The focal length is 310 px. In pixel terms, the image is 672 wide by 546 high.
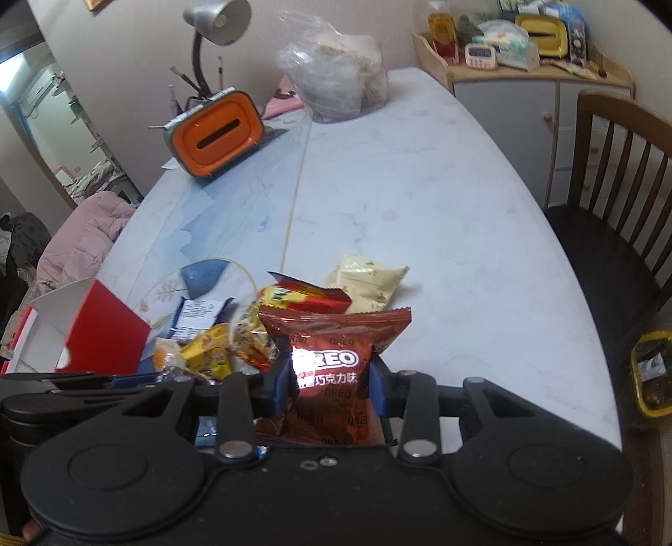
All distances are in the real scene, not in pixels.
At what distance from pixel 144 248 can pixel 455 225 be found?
0.529 metres

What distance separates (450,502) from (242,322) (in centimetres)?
22.7

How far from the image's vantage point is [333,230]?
372 millimetres

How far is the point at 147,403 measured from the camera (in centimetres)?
7.4

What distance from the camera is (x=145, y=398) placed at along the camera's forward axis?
7.4 cm

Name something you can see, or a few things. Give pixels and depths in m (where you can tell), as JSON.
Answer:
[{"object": "side cabinet", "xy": [534, 80], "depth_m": 0.492}, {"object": "desk lamp", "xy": [214, 25]}, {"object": "brown Oreo packet", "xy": [331, 360], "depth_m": 0.136}]

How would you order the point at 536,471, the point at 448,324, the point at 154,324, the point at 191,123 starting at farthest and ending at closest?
the point at 191,123 > the point at 154,324 > the point at 448,324 > the point at 536,471

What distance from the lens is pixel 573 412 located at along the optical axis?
168 millimetres

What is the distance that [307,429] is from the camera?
127mm

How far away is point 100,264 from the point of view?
844 mm

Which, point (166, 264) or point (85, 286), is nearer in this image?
point (85, 286)

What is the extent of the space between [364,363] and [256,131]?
0.598m

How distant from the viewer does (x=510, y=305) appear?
0.241m

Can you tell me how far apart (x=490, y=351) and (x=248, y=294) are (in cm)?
25.9

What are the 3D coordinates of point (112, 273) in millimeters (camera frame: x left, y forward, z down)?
(433, 514, -26)

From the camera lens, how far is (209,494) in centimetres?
4.3

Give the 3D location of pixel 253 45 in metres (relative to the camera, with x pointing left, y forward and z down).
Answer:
(0.243, 0.751, -0.760)

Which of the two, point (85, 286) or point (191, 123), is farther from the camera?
point (191, 123)
